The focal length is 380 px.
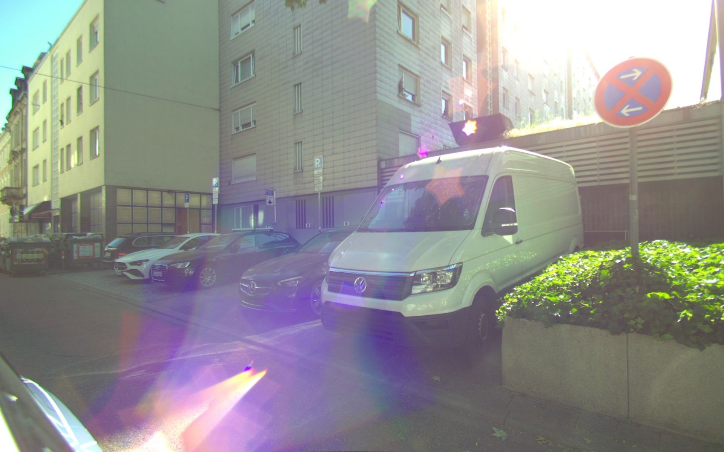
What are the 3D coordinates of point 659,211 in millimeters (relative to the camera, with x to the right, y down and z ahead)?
(8070, -351, 10019)

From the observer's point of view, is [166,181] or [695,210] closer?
[695,210]

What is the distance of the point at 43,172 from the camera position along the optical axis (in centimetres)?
2720

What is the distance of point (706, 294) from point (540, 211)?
3.06 metres

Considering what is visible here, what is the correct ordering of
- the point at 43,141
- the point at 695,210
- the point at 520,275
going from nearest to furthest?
the point at 520,275, the point at 695,210, the point at 43,141

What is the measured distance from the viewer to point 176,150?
822 inches

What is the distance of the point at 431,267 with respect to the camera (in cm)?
380

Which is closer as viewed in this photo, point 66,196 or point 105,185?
point 105,185

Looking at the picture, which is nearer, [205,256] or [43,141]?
[205,256]

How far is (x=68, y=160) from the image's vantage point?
23012 mm

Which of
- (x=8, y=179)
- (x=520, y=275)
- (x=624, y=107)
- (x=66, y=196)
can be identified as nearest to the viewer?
(x=624, y=107)

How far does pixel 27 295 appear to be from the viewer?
949cm

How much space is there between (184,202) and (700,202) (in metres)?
22.0

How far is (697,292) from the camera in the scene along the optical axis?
2.85 metres

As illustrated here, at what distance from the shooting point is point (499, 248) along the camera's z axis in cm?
444

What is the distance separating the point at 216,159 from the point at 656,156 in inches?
821

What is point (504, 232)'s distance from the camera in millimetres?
4436

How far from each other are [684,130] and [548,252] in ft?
19.0

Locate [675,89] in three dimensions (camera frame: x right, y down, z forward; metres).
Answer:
(2.70, -1.11, 3.18)

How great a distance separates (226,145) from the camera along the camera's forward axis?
2226 centimetres

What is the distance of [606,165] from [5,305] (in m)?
14.8

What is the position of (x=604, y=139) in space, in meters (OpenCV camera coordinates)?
(7.00, -2.33, 10.60)

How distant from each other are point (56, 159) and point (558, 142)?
97.3ft
